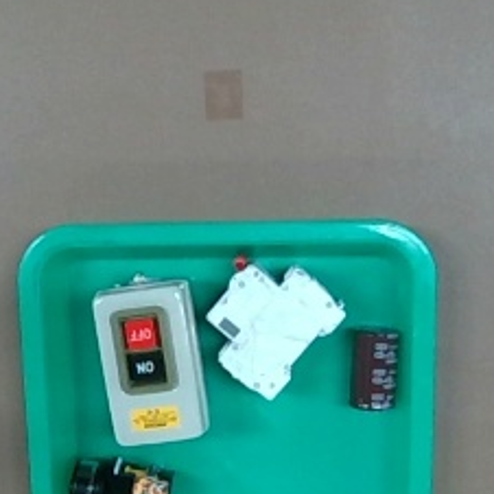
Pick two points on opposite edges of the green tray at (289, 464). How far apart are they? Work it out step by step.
Physical size ≈ 26.3 cm
Edges: (29, 464), (431, 464)
Apparent size = 431 - 29 = 402 px
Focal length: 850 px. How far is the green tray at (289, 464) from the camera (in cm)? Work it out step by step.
Depth = focal length * physical size / apparent size = 850 * 26.3 / 402 = 55.6 cm
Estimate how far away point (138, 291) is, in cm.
51.5
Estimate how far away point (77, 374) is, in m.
0.573
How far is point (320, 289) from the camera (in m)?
0.523
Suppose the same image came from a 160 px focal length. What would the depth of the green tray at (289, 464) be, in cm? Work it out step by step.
Depth = focal length * physical size / apparent size = 160 * 26.3 / 402 = 10.5 cm
